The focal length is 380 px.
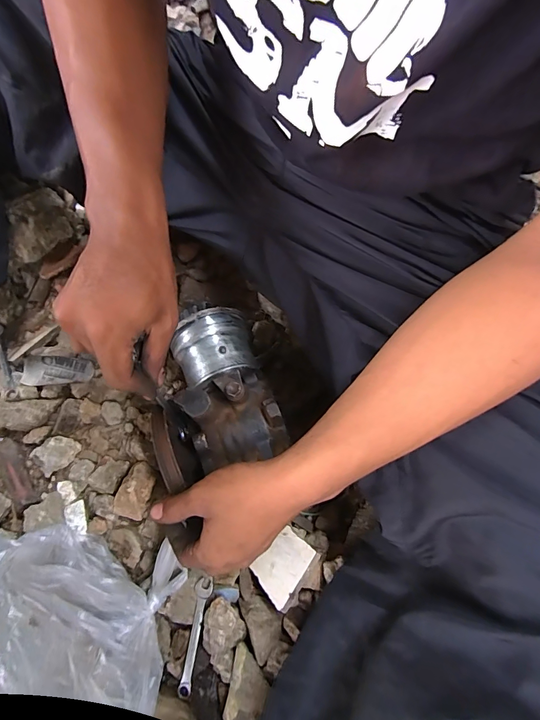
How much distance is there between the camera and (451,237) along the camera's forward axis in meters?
0.322

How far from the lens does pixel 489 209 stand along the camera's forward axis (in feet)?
1.007

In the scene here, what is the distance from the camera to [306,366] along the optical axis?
49.5cm

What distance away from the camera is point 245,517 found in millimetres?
275

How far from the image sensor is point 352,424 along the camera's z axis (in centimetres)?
26.0

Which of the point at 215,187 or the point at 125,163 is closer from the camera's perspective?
the point at 125,163

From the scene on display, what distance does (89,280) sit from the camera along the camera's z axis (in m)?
0.262

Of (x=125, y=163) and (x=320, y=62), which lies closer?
(x=320, y=62)

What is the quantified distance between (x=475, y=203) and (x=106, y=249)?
28.8 centimetres

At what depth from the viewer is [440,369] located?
242 millimetres

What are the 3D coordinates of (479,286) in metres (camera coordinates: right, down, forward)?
(0.138, -0.048, 0.247)

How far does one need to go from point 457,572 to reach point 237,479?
0.579 feet

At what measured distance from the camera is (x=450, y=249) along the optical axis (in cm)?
32.1

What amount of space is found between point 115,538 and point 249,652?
18.6 cm

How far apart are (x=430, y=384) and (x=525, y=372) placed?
5.6cm

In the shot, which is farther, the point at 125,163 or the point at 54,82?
the point at 54,82

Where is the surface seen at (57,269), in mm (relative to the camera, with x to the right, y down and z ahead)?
(-320, -137, 566)

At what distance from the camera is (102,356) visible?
0.863 ft

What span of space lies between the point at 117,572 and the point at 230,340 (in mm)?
263

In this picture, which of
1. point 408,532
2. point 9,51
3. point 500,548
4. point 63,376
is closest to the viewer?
point 500,548

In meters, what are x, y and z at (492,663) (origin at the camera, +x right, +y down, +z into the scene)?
(0.143, 0.195, 0.242)

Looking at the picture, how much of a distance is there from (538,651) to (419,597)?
3.35 inches

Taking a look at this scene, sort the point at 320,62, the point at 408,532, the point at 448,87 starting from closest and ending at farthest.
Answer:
the point at 448,87
the point at 320,62
the point at 408,532
